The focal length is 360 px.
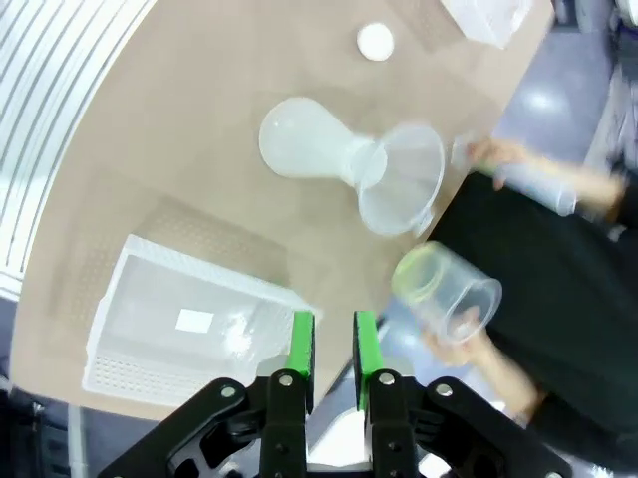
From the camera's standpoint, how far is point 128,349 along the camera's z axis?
456 mm

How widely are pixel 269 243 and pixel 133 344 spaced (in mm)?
249

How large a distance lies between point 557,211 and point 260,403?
0.61 meters

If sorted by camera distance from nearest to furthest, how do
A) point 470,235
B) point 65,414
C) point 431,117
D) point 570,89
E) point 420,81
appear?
point 420,81
point 431,117
point 470,235
point 65,414
point 570,89

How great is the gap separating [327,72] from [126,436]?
184.7cm

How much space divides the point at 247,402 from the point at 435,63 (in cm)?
57.6

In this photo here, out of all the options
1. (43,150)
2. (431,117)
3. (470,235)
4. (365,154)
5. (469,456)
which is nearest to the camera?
(469,456)

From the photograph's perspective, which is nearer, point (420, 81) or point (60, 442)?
point (420, 81)

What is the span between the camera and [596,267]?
45.0cm

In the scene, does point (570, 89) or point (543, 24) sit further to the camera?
point (570, 89)

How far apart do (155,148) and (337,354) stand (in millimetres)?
499

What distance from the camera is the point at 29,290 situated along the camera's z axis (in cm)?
35.2

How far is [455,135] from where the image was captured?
599 millimetres

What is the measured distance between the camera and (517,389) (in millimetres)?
512

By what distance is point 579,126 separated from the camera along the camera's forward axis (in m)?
2.53

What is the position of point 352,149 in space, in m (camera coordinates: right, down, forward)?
(0.029, -0.088, 0.324)

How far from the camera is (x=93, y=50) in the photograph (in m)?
0.32

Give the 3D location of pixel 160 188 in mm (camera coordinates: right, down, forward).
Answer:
(-191, -68, 401)

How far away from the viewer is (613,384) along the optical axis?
374 millimetres

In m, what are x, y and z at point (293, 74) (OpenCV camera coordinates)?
(-0.035, -0.216, 0.421)

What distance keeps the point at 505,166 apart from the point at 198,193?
0.45 metres

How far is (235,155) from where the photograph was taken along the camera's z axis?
432 millimetres

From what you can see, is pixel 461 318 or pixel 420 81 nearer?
pixel 461 318
